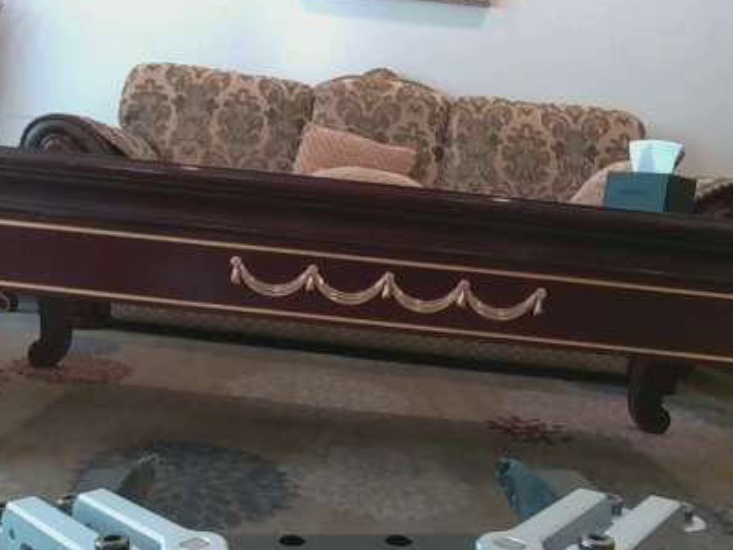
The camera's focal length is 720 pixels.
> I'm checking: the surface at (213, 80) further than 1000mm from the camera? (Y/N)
Y.
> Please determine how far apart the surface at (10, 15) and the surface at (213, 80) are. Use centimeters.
102cm.
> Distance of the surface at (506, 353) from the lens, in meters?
2.31m.
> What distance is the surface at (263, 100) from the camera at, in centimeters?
284cm.
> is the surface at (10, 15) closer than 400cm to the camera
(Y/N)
Y.
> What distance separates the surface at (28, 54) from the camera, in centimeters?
306cm.
